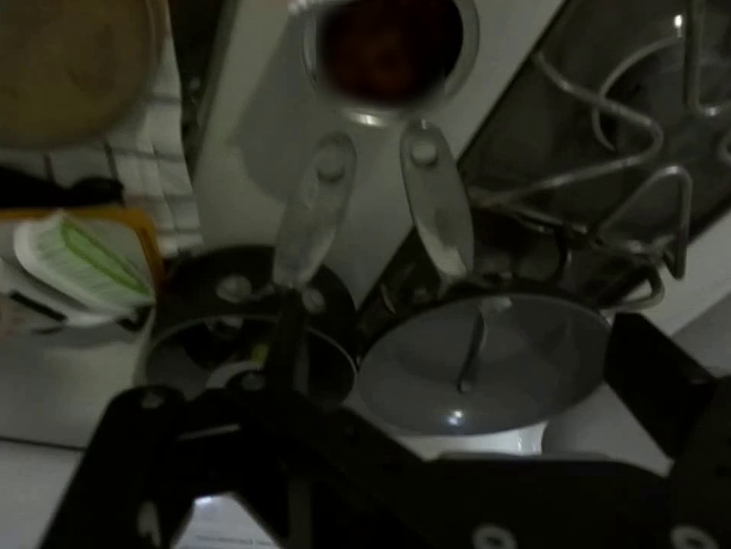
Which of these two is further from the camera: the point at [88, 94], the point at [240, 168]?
The point at [240, 168].
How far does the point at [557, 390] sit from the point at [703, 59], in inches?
11.5 inches.
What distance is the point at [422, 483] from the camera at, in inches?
3.1 inches.
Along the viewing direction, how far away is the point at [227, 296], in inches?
15.3 inches.
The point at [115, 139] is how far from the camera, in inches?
12.1 inches.
